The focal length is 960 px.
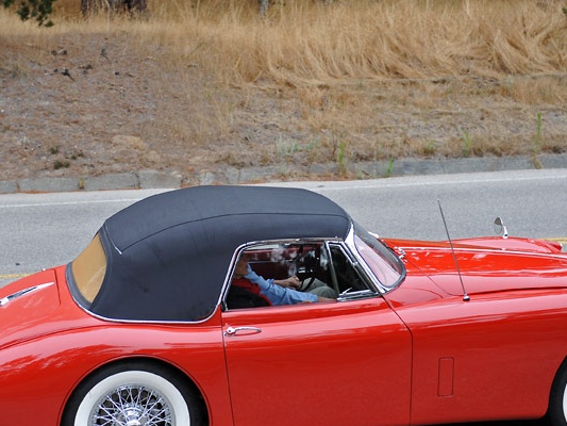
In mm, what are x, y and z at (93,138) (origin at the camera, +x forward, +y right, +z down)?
(13794, -2779, -1079)

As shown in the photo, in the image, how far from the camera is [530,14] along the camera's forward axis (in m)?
17.8

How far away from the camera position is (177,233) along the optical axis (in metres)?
4.73

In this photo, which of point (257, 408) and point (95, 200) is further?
point (95, 200)

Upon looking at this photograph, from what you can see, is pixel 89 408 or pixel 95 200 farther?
pixel 95 200

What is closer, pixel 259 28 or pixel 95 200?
pixel 95 200

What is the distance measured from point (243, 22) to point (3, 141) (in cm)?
652

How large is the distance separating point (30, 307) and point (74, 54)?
1233cm

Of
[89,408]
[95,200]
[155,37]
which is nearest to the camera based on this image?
[89,408]

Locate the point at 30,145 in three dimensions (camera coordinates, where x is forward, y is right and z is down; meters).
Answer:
(13.55, -3.65, -0.97)

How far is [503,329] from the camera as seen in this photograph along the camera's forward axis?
4713 millimetres

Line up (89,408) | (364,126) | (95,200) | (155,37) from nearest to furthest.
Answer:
(89,408)
(95,200)
(364,126)
(155,37)

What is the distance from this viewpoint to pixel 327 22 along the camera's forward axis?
698 inches

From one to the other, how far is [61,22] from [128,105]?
4.51 metres

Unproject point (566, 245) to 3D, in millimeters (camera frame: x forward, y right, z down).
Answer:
(8798, 2530, 289)

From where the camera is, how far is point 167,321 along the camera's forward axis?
15.0 ft

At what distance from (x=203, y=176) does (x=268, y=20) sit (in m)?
6.48

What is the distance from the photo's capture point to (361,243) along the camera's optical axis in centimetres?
492

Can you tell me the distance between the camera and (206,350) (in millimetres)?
4480

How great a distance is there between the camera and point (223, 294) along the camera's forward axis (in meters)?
4.62

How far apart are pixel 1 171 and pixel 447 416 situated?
941 centimetres

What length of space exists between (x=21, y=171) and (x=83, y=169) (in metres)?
0.84

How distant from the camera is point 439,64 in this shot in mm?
16642
